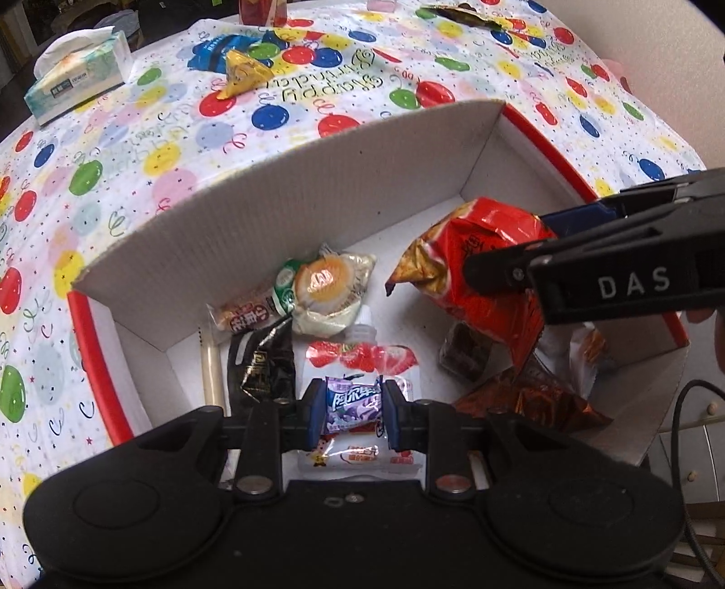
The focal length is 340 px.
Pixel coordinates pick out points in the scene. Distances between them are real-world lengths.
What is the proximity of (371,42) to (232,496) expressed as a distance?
20.62 inches

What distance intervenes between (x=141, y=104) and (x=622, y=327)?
0.526 m

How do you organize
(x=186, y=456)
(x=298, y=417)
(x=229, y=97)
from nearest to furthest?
(x=186, y=456), (x=298, y=417), (x=229, y=97)

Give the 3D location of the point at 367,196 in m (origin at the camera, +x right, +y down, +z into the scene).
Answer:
(0.007, -0.070, 0.203)

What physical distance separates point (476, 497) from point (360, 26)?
0.584 m

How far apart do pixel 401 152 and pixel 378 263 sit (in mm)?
85

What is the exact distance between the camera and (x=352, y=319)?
202 mm

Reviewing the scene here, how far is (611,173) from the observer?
1.103 feet

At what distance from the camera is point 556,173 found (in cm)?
17.6

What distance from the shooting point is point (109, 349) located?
114 mm

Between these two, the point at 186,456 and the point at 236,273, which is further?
the point at 236,273

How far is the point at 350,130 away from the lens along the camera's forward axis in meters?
0.148

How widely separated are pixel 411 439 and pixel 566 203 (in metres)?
0.181

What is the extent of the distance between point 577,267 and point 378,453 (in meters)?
0.135

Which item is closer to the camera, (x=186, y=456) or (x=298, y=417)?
(x=186, y=456)

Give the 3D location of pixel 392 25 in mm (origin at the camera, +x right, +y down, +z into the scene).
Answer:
(60, -462, 406)

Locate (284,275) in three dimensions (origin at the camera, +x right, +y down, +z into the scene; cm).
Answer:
(-4.4, -2.0, 20.6)

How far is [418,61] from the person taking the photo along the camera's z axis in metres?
0.358

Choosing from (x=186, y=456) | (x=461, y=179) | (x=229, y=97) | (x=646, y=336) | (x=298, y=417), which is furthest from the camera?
(x=229, y=97)

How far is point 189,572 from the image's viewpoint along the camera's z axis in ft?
0.119

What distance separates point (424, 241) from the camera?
0.552 feet

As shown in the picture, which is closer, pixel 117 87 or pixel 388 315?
pixel 388 315

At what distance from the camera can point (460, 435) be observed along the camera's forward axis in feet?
0.263
